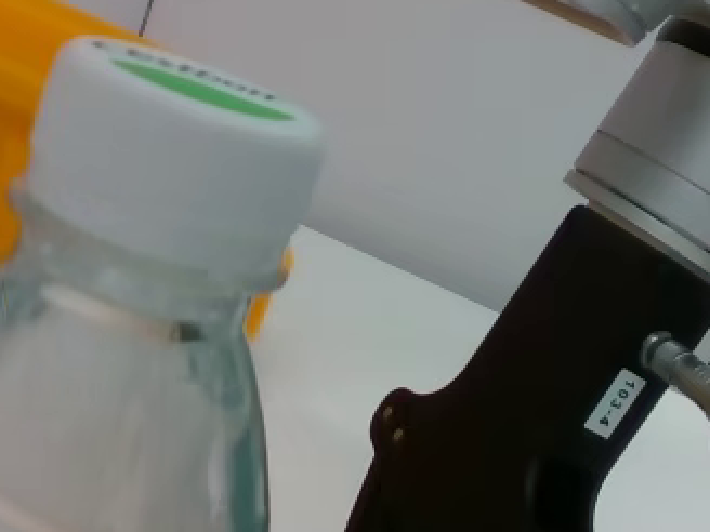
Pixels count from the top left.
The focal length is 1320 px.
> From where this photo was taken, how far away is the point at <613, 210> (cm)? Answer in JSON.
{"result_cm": 31.3}
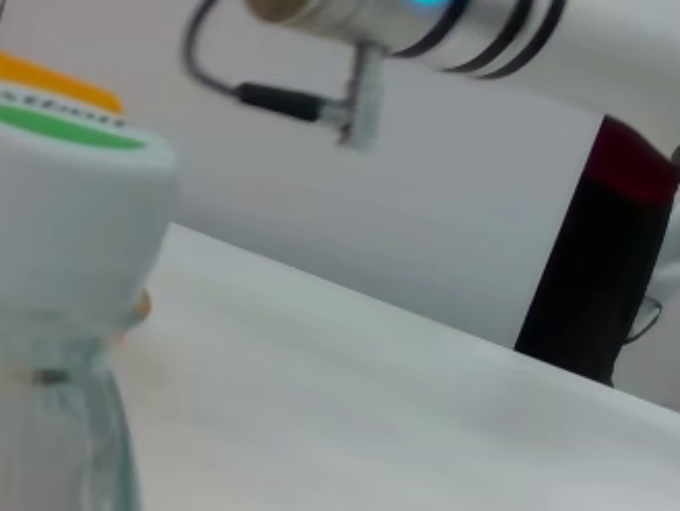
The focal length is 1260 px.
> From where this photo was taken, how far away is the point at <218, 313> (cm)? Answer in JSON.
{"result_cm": 66.8}
